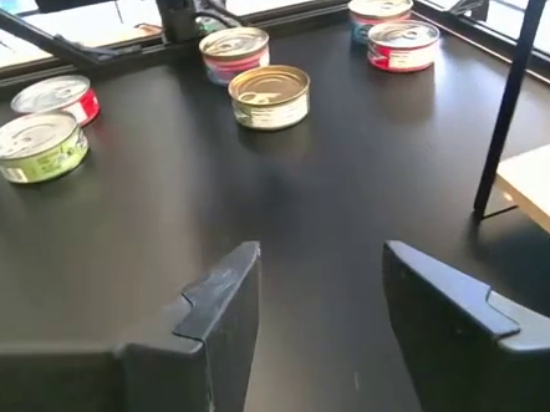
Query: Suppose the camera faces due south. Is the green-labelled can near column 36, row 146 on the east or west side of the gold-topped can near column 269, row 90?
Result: east
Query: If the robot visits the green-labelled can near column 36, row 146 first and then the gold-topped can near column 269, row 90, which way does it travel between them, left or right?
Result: right
